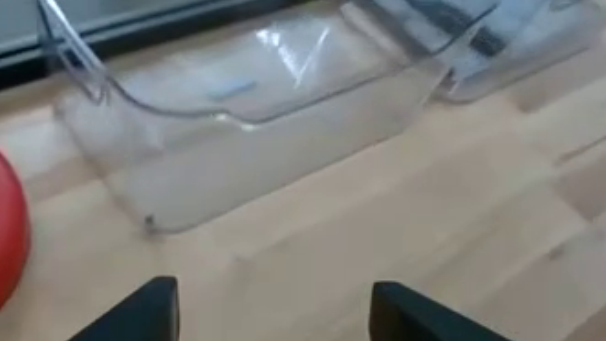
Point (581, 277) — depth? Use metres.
around 0.397 m
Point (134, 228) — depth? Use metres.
around 0.333 m
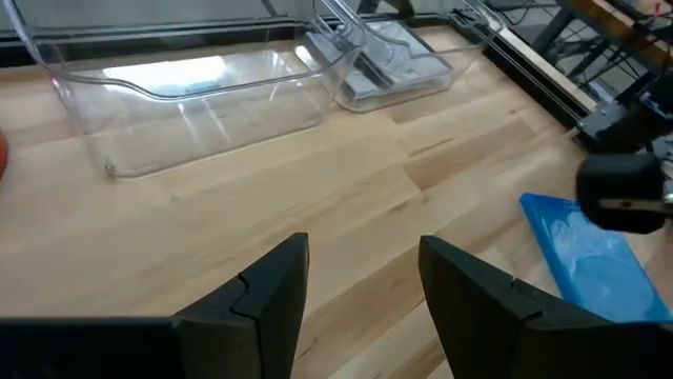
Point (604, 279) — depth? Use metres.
around 0.378 m
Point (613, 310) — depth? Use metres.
around 0.356 m
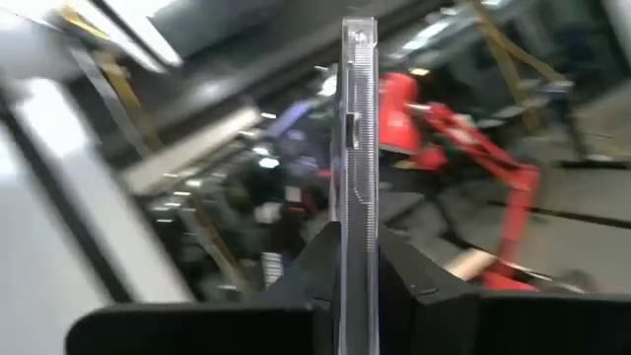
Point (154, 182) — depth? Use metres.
around 3.604 m
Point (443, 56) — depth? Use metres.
around 3.661 m
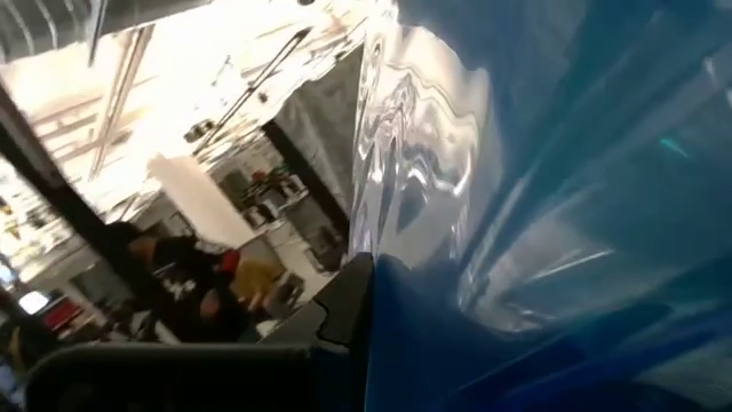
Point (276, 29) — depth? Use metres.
around 3.426 m
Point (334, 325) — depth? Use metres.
around 0.065 m
